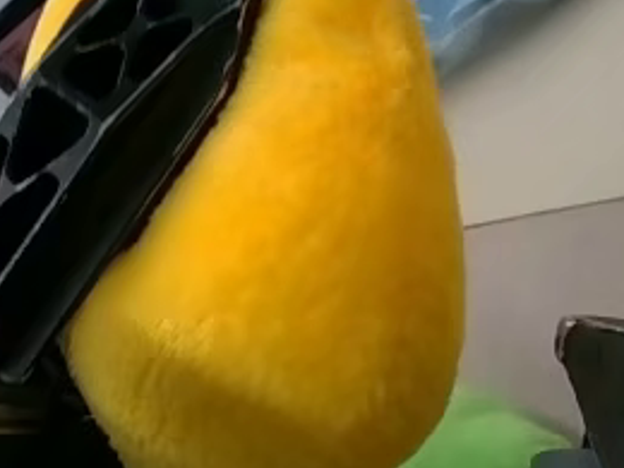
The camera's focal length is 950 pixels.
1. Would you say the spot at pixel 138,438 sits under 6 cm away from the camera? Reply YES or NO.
NO
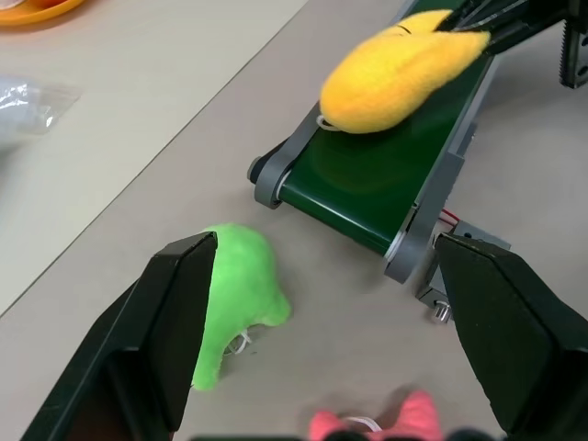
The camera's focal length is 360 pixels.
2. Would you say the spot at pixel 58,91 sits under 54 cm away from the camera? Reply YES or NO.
YES
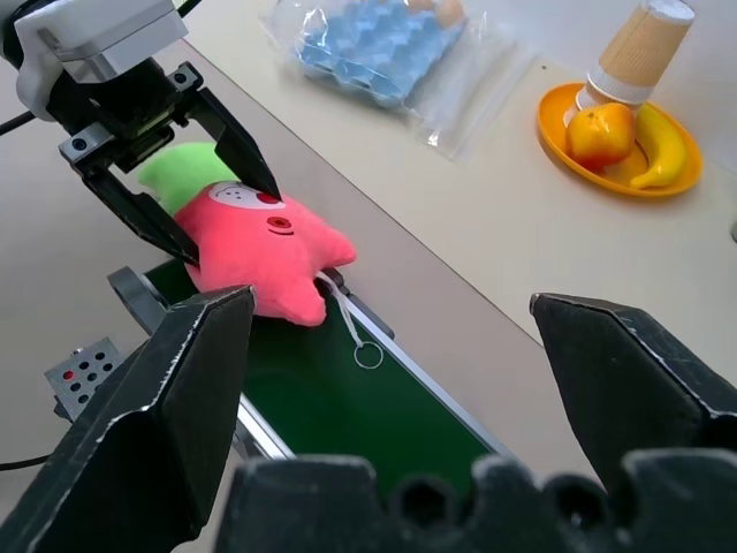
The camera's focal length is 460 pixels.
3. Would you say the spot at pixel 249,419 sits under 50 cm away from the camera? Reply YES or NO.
YES
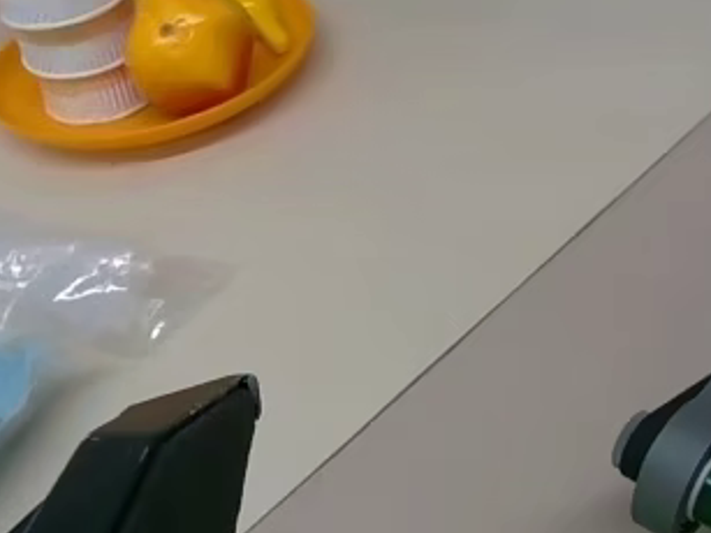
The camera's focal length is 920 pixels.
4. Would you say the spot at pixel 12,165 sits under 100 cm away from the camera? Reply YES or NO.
YES
